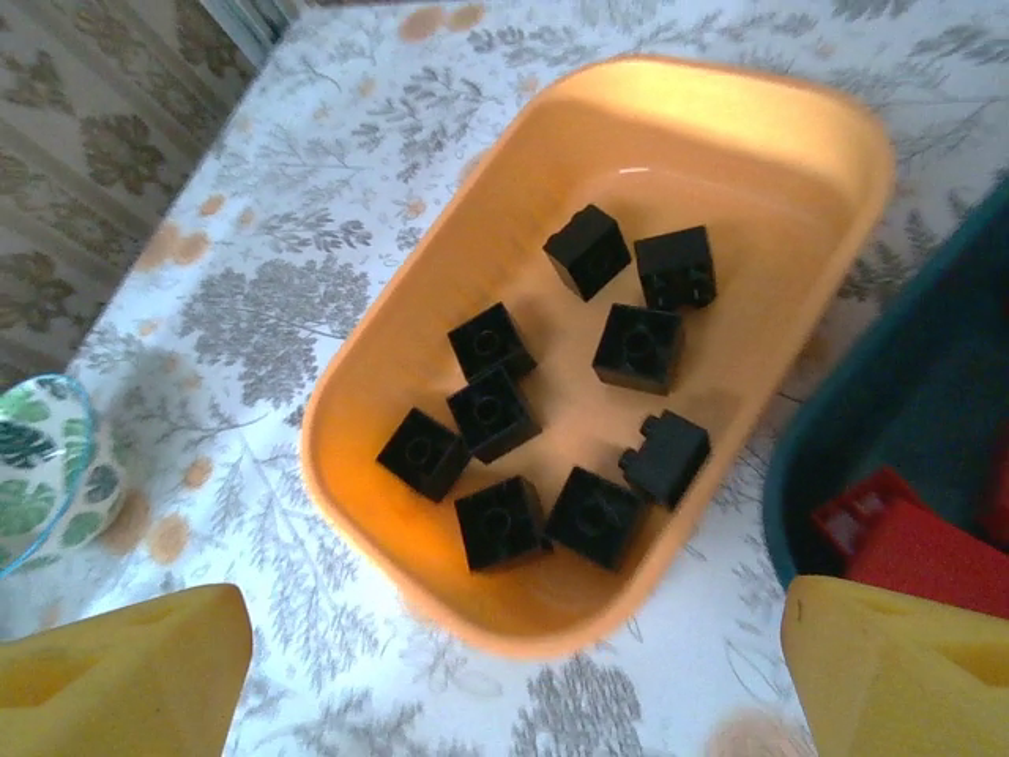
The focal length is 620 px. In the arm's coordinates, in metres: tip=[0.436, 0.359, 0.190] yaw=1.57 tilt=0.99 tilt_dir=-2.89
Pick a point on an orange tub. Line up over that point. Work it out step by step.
Orange tub: pixel (355, 475)
Spot straight below the gripper: (675, 669)
Gap right in the picture ~ -0.121 m
Gap up in the picture ~ 0.080 m
Picture right, in the arm's axes = (cos(yaw), sin(yaw)) = (cos(1.57), sin(1.57)) = (0.001, 1.000)
Picture up, in the arm's axes = (-sin(yaw), cos(yaw)) = (-1.000, 0.001)
Move = gap right * picture right + gap up * picture up = -0.121 * (0.001, 1.000) + 0.080 * (-1.000, 0.001) = (-0.080, -0.121) m
Target = tip + move = (0.436, 0.359) + (-0.080, -0.121) = (0.356, 0.238) m
Length of the move = sqrt((-0.080)**2 + (-0.121)**2) = 0.145 m
Lined up to begin with (within 0.02 m)? 0.145 >= 0.02, so no
